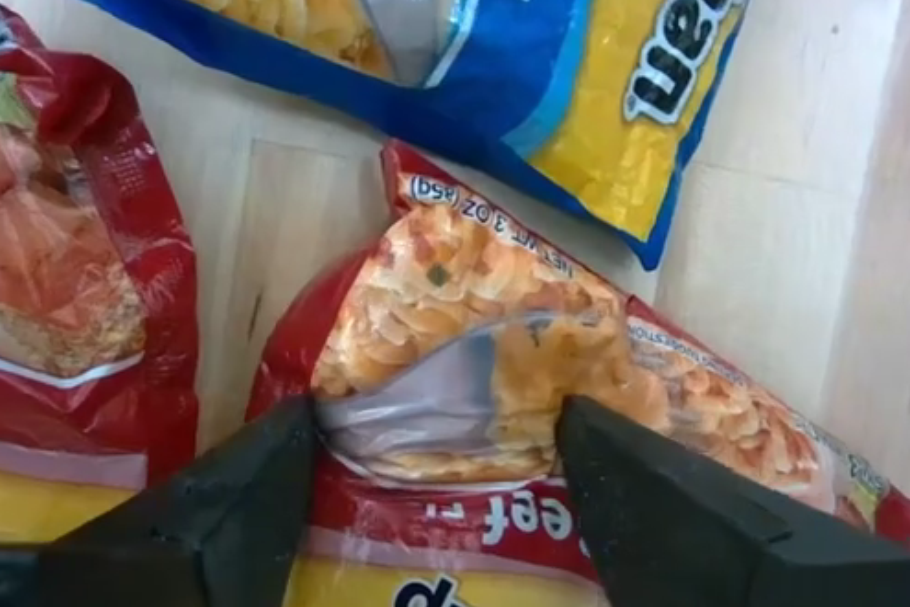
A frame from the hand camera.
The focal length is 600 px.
can u tell if the maroon-edged packet at [526, 379] is left or right of gripper
Tell me briefly.

I'm going with right.

On the wrist camera, does the arm need to shift up or down to be pointed dead at the maroon-edged packet at [526, 379]? Tell me briefly.

Nudge it up.

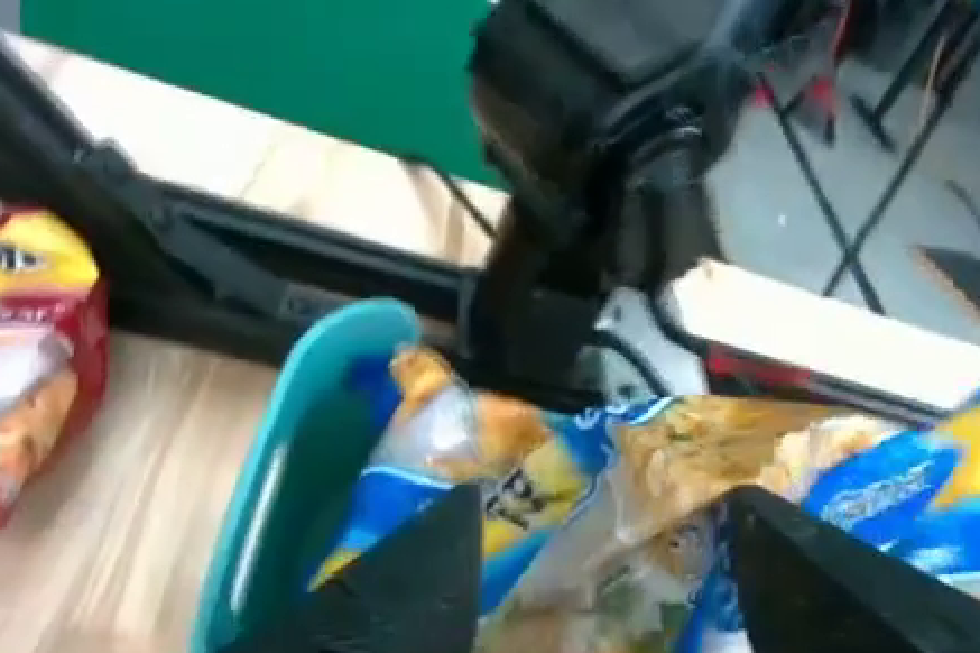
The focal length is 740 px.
can u tell if the teal bin at [279, 485] is left or right of gripper
Tell me briefly.

I'm going with left.

